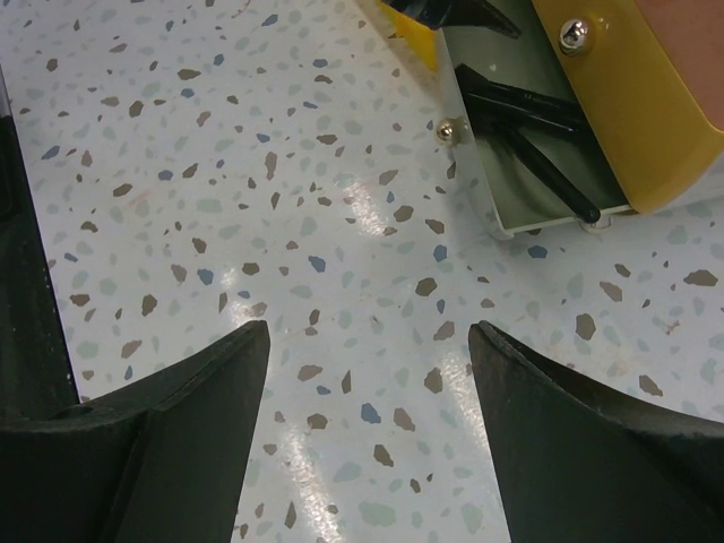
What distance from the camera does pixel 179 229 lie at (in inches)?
16.52

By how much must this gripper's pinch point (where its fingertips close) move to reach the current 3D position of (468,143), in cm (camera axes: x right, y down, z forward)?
(7.2, -11.5, 17.1)

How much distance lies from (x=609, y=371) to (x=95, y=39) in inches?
25.10

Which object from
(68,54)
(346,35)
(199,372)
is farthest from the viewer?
(68,54)

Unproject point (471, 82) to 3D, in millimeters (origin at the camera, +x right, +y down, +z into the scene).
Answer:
(88, -171, 387)

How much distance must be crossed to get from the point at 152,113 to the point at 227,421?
0.46 meters

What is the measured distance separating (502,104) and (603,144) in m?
0.11

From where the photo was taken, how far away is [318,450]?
345 millimetres

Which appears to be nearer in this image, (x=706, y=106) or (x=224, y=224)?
(x=706, y=106)

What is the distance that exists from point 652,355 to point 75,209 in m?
0.54

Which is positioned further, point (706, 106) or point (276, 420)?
point (276, 420)

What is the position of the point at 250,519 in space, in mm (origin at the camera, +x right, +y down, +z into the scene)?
(-91, 183, 334)

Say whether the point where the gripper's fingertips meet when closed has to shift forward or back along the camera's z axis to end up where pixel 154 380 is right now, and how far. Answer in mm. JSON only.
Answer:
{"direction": "back", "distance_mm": 56}

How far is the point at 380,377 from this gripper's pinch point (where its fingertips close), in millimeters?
217

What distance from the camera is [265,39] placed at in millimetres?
484

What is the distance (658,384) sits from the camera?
334mm

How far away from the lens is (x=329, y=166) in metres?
0.42

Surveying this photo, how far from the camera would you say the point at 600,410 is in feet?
0.25

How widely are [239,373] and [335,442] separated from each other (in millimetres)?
250

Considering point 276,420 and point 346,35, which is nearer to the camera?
point 276,420

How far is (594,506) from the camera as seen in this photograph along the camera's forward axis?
67 mm

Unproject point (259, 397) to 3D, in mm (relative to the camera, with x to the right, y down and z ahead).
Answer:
(-35, 37, 139)

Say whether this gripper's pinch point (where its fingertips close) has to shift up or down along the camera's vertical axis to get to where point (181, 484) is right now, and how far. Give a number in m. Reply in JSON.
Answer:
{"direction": "down", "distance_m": 0.021}

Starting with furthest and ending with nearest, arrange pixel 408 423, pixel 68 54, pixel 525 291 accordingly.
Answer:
pixel 68 54
pixel 525 291
pixel 408 423

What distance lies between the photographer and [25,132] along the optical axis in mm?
478

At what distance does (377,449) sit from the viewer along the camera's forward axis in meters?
0.34

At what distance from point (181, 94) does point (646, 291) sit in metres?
0.49
